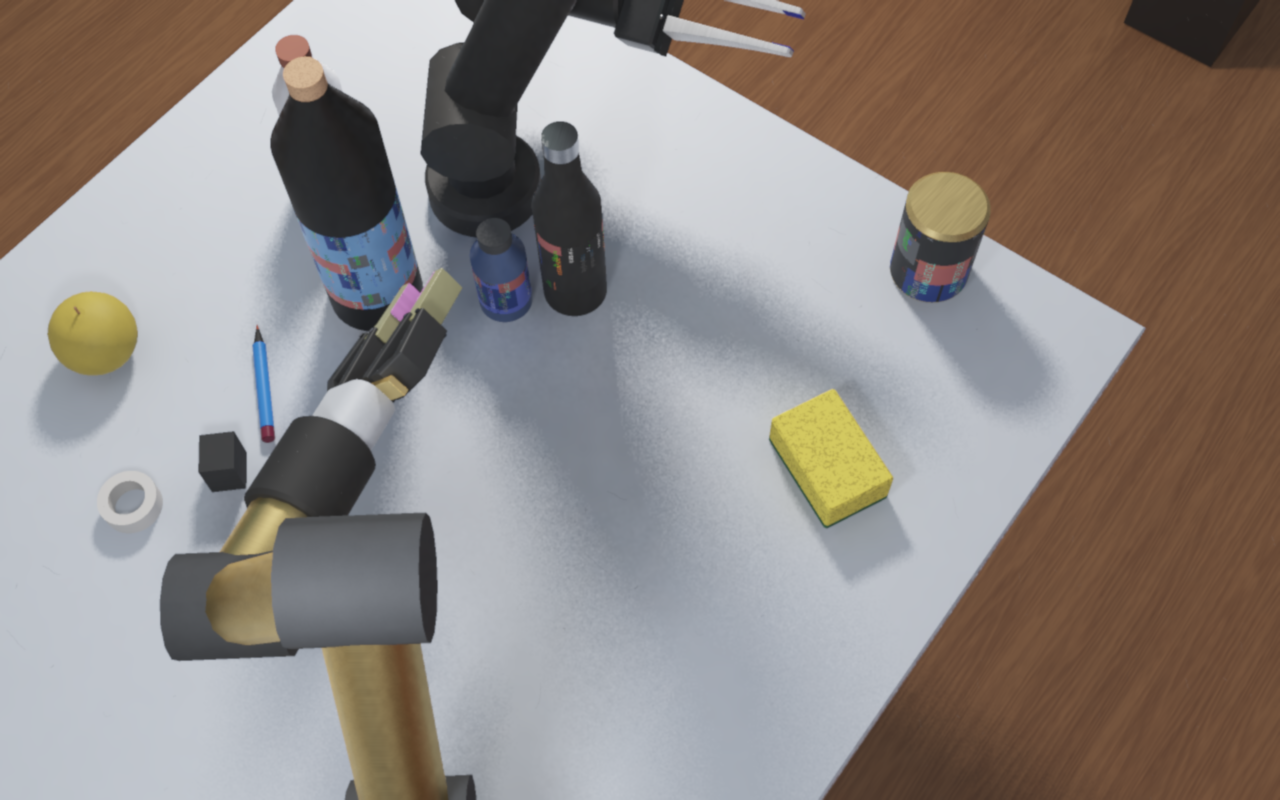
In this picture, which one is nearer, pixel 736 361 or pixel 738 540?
pixel 738 540

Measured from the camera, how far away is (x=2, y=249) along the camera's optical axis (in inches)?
85.02

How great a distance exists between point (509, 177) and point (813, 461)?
400 millimetres

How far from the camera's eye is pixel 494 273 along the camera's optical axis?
1262 mm

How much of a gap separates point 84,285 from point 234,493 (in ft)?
0.904

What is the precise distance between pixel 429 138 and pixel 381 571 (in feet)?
1.953

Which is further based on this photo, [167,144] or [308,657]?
[167,144]

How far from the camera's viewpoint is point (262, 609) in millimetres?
839

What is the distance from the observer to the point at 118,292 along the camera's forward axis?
1.354 m

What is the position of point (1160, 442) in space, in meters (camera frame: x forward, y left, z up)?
(1.984, -0.721, -0.059)

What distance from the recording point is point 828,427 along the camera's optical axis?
1.232m

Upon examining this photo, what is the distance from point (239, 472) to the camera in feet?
4.064

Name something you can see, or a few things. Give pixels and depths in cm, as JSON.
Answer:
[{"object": "block", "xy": [222, 461], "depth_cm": 122.4}, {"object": "marker", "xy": [263, 388], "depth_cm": 129.0}]

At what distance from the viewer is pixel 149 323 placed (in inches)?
52.66

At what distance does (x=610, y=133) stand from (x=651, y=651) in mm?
536

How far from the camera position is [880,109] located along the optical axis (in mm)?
2257

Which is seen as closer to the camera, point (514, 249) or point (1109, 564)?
point (514, 249)

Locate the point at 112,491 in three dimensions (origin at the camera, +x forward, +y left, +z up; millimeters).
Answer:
(1241, 457, -79)
